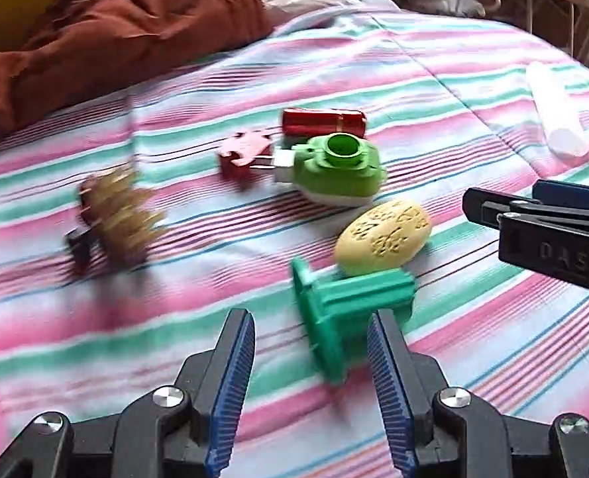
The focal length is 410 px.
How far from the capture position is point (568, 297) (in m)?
0.241

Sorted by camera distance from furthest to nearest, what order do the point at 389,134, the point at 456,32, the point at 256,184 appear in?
the point at 456,32, the point at 389,134, the point at 256,184

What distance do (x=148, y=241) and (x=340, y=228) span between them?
12.9cm

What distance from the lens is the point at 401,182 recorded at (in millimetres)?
311

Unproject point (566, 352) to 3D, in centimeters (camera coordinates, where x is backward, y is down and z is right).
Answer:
(-21.4, 7.7, 17.4)

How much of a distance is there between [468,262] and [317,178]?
0.395ft

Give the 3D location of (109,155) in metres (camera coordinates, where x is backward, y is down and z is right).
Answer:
(-0.319, -0.069, -0.159)

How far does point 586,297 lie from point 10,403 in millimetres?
385

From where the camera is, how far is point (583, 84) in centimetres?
45.7

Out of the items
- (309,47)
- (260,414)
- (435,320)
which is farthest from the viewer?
(309,47)

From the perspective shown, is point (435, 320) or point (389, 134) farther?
point (389, 134)

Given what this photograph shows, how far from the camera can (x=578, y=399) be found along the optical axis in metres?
0.192

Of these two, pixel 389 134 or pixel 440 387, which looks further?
pixel 389 134

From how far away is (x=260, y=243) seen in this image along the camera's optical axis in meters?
0.271

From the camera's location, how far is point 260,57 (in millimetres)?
408

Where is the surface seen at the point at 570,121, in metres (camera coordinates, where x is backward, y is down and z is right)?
(-0.342, -0.119, 0.287)

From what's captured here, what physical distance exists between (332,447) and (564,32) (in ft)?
6.784

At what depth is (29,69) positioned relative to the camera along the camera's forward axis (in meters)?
0.322

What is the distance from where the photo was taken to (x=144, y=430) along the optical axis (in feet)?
0.228

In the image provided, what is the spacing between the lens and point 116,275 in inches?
9.70

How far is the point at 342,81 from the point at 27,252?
335 mm

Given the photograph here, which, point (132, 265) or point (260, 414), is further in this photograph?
point (132, 265)

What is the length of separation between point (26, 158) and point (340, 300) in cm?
31.1
